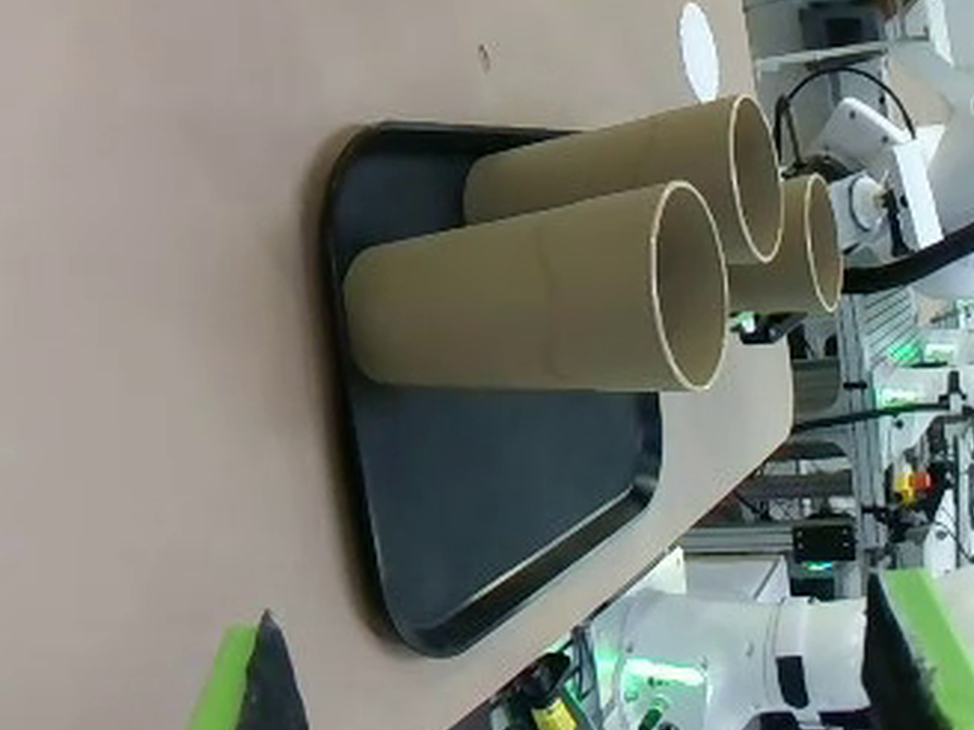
farther from camera (the tall tapered matte tan-brown cup at (598, 295) vs the black tray): The black tray
breadth of the tall tapered matte tan-brown cup at (598, 295): 7.2 cm
the tall tapered matte tan-brown cup at (598, 295) tip-to-tip length: 17.0 cm
